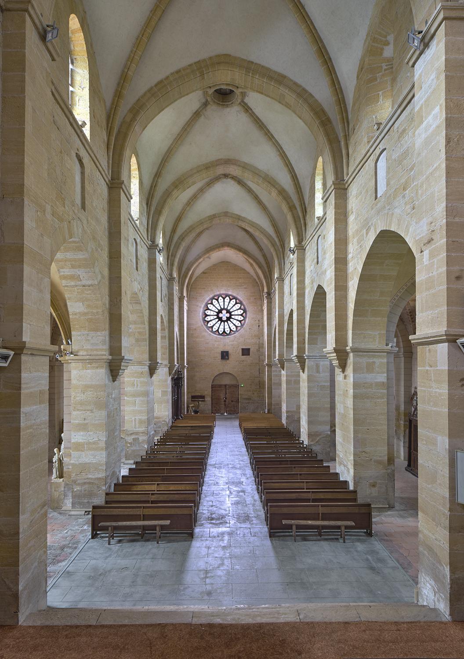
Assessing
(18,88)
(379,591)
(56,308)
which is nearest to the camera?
(18,88)

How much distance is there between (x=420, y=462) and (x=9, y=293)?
568 centimetres

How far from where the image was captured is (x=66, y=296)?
1077 cm

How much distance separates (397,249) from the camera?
938 cm

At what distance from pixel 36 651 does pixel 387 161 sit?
8.73 m

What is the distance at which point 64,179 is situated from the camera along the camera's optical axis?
320 inches

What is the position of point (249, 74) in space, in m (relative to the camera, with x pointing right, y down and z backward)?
(0.47, -6.76, -12.30)

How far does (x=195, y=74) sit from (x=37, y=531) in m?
11.3

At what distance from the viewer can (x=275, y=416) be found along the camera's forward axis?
25000 millimetres

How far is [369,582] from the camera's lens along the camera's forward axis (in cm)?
734

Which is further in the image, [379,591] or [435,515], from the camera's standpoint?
[379,591]

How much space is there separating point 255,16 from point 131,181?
6.00 metres

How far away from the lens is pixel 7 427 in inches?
216

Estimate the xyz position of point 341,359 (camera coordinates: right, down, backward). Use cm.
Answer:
(264, 73, -1120)

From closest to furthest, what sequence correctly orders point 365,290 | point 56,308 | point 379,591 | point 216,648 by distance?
point 216,648, point 379,591, point 365,290, point 56,308

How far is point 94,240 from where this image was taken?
10.0 meters

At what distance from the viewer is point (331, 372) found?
63.8ft

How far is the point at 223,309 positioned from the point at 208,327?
1643 mm

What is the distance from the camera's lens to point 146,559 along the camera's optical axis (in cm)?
827

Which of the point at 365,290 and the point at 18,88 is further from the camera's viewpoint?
the point at 365,290

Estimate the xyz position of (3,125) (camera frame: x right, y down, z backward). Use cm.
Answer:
(-275, -245, -559)

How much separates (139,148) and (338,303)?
8016 millimetres

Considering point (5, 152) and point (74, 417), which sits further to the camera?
point (74, 417)
